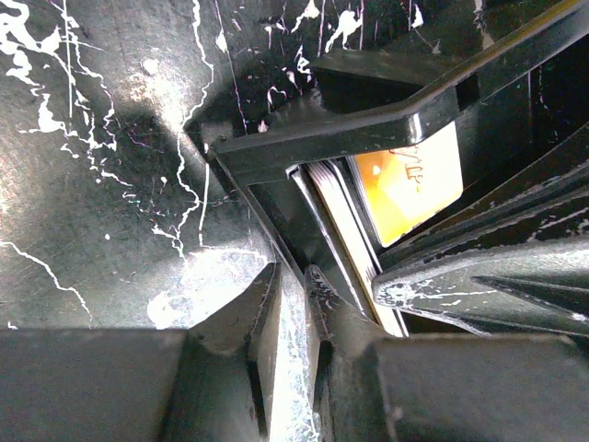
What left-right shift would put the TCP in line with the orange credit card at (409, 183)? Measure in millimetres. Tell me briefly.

Should be 58 millimetres to the right.

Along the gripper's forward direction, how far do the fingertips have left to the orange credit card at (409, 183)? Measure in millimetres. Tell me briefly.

Roughly 48 millimetres ahead of the tips.

